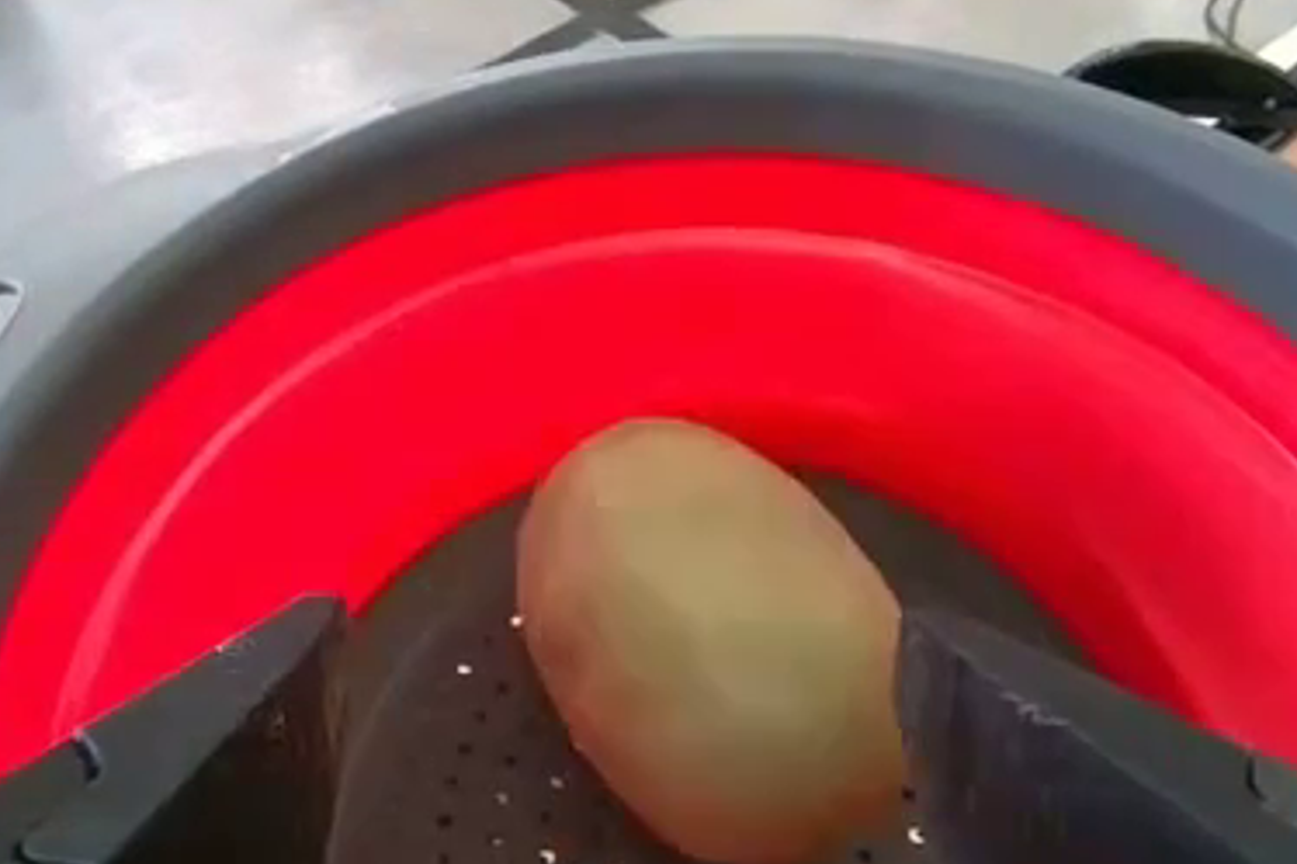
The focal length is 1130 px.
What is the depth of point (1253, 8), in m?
1.962
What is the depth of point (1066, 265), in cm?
16.3
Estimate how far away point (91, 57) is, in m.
2.184
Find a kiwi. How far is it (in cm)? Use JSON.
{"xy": [709, 608], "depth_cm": 15.2}
